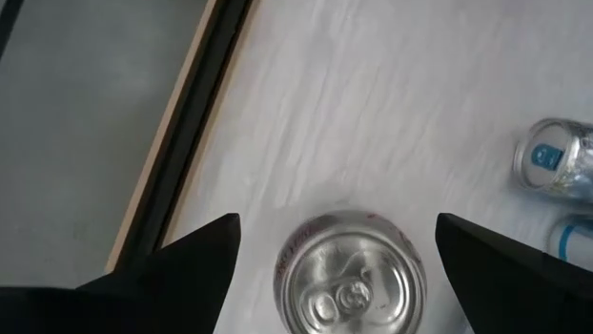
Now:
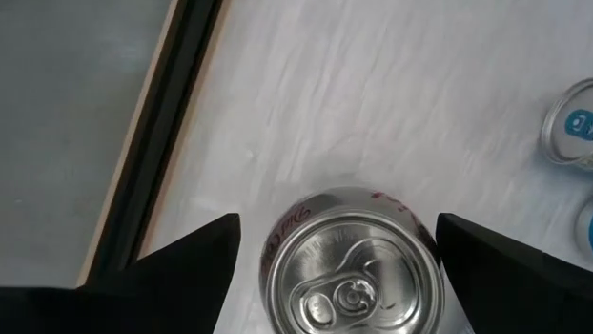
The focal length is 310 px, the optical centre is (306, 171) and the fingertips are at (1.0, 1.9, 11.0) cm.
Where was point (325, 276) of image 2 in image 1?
[329, 280]
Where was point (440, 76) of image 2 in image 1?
[426, 113]
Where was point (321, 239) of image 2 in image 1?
[327, 249]
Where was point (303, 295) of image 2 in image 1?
[312, 296]
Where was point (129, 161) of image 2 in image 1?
[150, 183]
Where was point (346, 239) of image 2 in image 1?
[347, 250]
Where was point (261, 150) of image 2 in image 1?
[263, 177]
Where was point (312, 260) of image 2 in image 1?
[319, 268]
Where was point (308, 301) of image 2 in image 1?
[315, 301]
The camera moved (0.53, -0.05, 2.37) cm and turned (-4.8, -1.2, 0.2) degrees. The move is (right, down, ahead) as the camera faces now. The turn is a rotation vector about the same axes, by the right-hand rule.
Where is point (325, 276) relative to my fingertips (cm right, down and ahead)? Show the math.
Match in image 1: (329, 280)
Lens distortion: small
Without the rotation = (329, 280) rotated by (4.8, 1.2, -0.2) degrees = (335, 252)
Parallax in y = 252 - 276 = -24 px
Pixels from centre = 252 - 171 = 81 px
Depth = (focal length × move down - pixels from centre × move ahead) / parallax = (310 × (-0.05) - 81 × 2.37) / (-24) = (-15.5 - 191.97) / (-24) = -207.47 / (-24) = 8.6 cm
Right of the camera = (x - centre x) × depth / focal length = (325 - 306) × 8.6 / 310 = 0.5 cm
Down from the camera = (y - centre y) × depth / focal length = (276 - 171) × 8.6 / 310 = 2.9 cm
From the fingertips = (right, down, depth) - fingertips = (0.5, 2.9, 8.6) - (1.0, 1.9, 11.0) = (-0.5, 1.0, -2.4) cm
Would closing now pinch that exact spot? yes
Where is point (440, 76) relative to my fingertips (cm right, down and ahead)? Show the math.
Match in image 1: (426, 113)
Lens distortion: small
Without the rotation = (426, 113) rotated by (4.8, 1.2, -0.2) degrees = (436, 85)
Parallax in y = 85 - 76 = 9 px, too small to triangulate
Estimated depth ≈ 20.7 cm
Right of the camera = (x - centre x) × depth / focal length = (440 - 306) × 20.7 / 310 = 8.9 cm
Down from the camera = (y - centre y) × depth / focal length = (76 - 171) × 20.7 / 310 = -6.3 cm
From the fingertips = (right, down, depth) - fingertips = (8.9, -6.3, 20.7) - (1.0, 1.9, 11.0) = (7.9, -8.2, 9.7) cm
Would closing now pinch that exact spot? no
